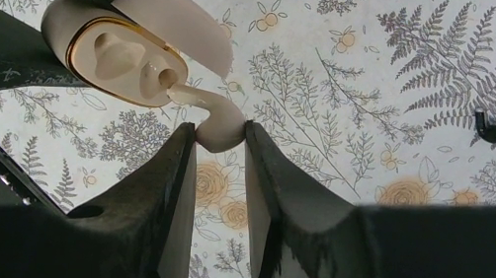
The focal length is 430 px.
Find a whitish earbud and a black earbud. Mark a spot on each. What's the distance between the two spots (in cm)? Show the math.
Whitish earbud: at (219, 133), depth ~ 14.0 cm
Black earbud: at (490, 132), depth ~ 33.8 cm
Gap across the image ~ 21.6 cm
Depth gap = 33.8 - 14.0 = 19.8 cm
Distance = sqrt(gap across the image**2 + depth gap**2) = sqrt(21.6**2 + 19.8**2) = 29.3 cm
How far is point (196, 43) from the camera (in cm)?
13.0
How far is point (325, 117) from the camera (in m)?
0.34
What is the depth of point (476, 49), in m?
0.33
